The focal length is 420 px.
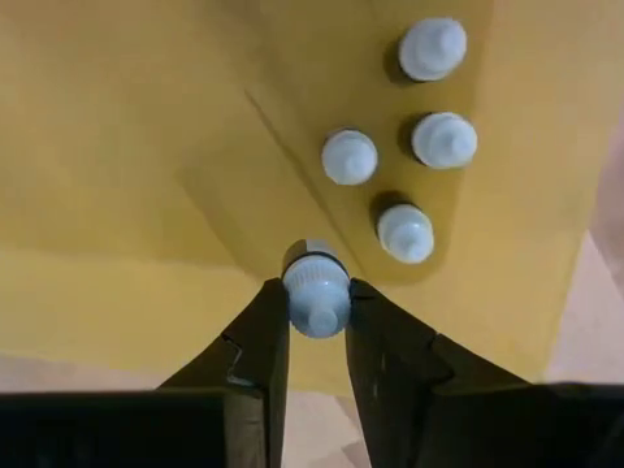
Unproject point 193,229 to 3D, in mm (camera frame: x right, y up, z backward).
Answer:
(-52, 2, -181)

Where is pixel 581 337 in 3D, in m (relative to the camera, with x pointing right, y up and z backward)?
(0.119, -0.046, -0.195)

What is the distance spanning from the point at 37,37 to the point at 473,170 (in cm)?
18.3

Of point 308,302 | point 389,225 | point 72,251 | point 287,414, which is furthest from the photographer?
point 287,414

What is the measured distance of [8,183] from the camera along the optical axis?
0.176 m

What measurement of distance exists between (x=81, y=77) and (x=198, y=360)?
0.493 ft

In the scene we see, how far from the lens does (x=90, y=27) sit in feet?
0.521

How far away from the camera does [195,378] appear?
0.195 feet

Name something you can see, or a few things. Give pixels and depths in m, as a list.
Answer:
- white-capped bottle [316,289]: 0.099 m

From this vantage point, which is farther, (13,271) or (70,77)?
(13,271)

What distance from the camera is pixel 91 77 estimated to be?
0.164 metres

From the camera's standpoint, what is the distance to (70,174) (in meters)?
0.175

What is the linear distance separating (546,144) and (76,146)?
0.630ft

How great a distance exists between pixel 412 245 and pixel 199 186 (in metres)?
0.090

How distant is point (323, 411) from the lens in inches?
8.13

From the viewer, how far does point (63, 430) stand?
0.034 meters

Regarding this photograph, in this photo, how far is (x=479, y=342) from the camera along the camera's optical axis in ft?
0.643

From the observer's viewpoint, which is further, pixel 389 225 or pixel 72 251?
pixel 72 251
